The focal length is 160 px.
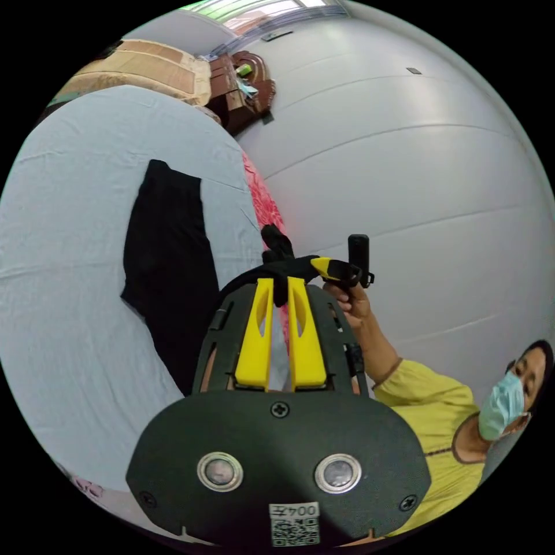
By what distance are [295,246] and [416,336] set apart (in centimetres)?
91.7

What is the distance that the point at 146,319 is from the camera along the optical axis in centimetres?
26.3

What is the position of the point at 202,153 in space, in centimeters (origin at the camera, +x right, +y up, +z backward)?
(-31.1, 50.9, -47.3)

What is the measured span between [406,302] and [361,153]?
0.864 meters

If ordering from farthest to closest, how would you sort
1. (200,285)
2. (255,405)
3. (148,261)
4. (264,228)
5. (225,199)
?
1. (264,228)
2. (225,199)
3. (200,285)
4. (148,261)
5. (255,405)

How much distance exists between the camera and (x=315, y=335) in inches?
3.17

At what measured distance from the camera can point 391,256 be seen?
727 mm

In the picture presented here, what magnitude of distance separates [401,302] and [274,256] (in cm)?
72.1

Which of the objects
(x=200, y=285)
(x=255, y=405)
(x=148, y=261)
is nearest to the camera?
(x=255, y=405)

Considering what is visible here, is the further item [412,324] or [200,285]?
[412,324]

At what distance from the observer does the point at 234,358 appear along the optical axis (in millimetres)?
68

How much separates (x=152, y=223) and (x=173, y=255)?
0.309 ft

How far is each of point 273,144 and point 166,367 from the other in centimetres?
135.6

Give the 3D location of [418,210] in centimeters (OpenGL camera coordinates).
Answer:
(71.1, 37.0, -60.2)

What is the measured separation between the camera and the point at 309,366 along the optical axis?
6.7cm

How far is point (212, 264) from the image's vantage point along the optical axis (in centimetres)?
44.2

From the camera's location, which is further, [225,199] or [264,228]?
[264,228]

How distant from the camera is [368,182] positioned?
2.299ft

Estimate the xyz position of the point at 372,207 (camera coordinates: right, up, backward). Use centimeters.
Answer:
(48.3, 39.6, -72.6)

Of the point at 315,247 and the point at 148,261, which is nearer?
the point at 148,261

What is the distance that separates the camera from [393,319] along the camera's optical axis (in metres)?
0.768

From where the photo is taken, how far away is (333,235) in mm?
860

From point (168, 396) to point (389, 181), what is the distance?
3.943 ft
